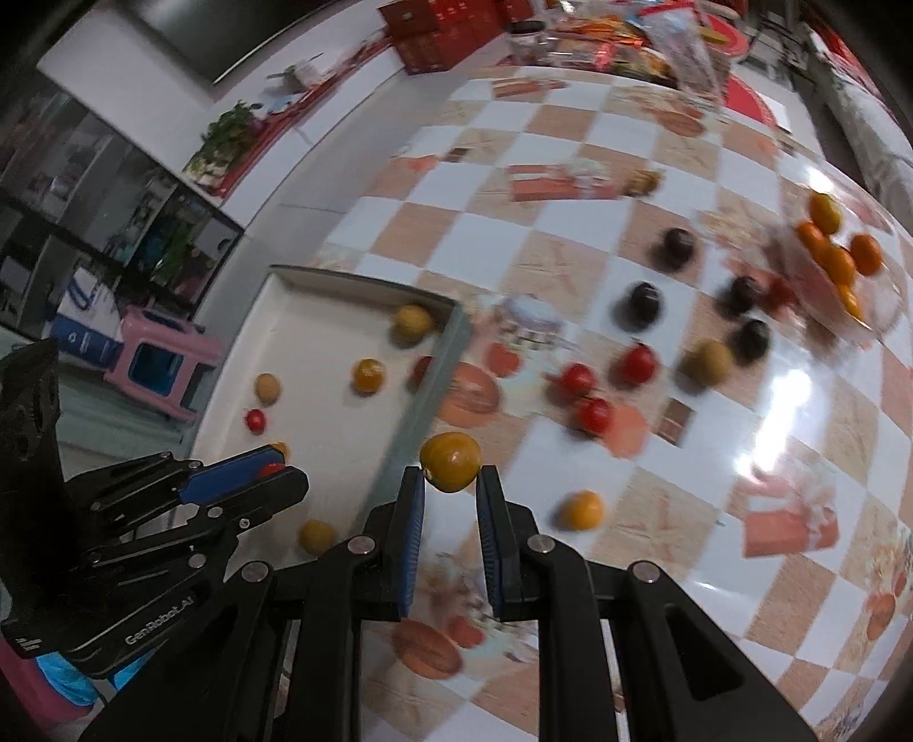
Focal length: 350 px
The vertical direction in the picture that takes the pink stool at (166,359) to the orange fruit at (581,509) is down.
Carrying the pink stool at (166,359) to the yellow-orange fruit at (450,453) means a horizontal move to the right in the frame.
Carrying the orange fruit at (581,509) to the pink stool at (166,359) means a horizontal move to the left in the frame.
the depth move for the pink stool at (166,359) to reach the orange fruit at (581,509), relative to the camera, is closer
